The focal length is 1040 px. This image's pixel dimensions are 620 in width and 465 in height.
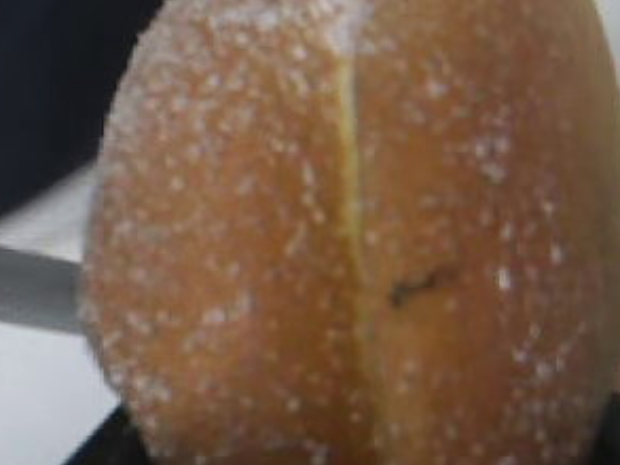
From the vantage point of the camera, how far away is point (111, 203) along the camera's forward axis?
0.340 ft

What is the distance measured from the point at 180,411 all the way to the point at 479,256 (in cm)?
3.1

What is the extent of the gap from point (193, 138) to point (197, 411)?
25mm

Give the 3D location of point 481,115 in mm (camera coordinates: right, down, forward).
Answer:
(15, -11, 93)

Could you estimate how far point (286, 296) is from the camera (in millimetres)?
92

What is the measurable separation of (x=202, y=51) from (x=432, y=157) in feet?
0.082

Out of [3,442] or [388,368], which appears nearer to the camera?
[388,368]

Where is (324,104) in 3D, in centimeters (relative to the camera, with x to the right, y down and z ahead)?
(0.1, -1.1, 9.1)

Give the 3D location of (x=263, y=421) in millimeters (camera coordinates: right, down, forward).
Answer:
(-4, 17, 94)

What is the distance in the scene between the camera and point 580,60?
0.102 meters

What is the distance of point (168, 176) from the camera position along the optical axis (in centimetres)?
9.8

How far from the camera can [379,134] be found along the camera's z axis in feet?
0.297

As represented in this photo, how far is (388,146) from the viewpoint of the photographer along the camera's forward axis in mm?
90

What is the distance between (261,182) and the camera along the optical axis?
0.093 meters

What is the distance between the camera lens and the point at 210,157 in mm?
96

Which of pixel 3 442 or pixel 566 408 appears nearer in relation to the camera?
pixel 566 408

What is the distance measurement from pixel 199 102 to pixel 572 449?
48mm

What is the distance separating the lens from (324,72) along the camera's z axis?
0.302ft
